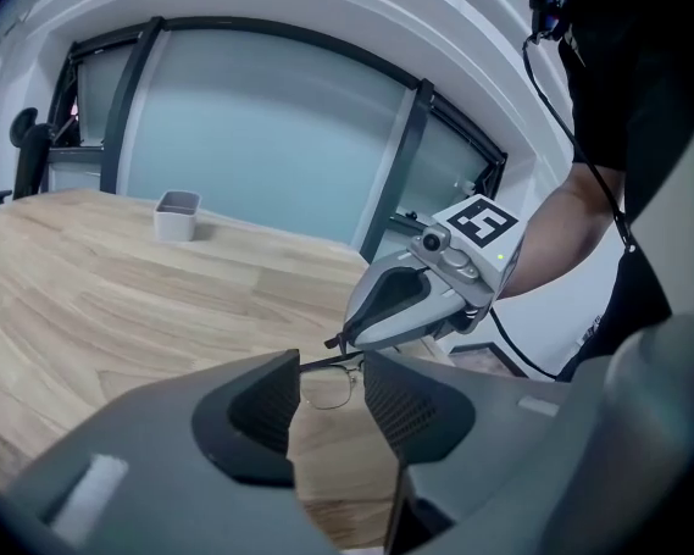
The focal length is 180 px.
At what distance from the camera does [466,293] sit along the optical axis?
152 mm

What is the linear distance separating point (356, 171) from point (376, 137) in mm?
249

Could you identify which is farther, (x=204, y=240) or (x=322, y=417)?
(x=204, y=240)

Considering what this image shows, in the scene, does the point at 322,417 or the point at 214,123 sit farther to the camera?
the point at 214,123

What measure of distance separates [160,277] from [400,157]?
3.842 feet

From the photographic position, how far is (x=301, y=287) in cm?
33.7

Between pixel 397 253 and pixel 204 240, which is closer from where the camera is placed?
pixel 397 253

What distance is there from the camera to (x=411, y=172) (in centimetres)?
117.0

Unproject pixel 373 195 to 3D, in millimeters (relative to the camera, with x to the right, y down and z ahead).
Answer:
(174, -511, 1089)

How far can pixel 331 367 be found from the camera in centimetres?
20.3

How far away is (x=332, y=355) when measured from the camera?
22.1 cm

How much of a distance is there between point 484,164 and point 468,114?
51.0cm

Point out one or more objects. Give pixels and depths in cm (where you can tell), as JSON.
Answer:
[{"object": "small white container", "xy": [178, 215], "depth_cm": 27.7}, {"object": "glasses", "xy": [333, 384]}]

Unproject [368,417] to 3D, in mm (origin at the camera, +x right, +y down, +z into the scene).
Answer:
(24, 140, 162)

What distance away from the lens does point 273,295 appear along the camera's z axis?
0.284m

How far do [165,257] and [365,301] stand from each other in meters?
0.348

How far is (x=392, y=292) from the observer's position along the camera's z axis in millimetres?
196

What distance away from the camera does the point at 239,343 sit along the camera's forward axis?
18.1 cm
